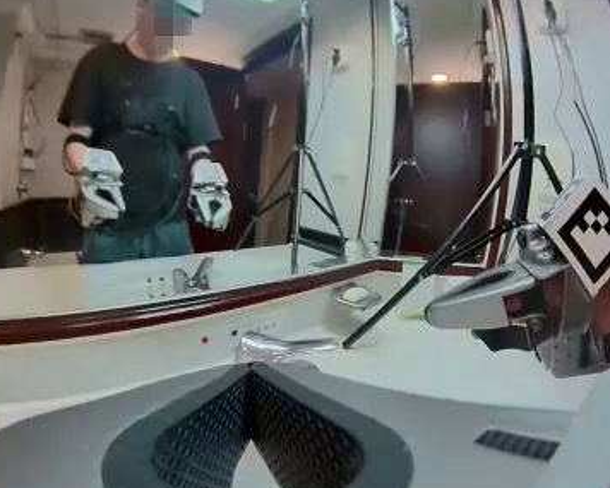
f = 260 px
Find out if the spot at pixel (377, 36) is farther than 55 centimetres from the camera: Yes.
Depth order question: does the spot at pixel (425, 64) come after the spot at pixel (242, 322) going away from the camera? Yes.
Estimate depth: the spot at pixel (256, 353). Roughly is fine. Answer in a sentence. I'd estimate 29 centimetres.
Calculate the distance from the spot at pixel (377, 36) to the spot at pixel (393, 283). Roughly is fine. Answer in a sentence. They're about 99 centimetres apart.
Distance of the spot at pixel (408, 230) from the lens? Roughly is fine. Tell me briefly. About 95 centimetres.
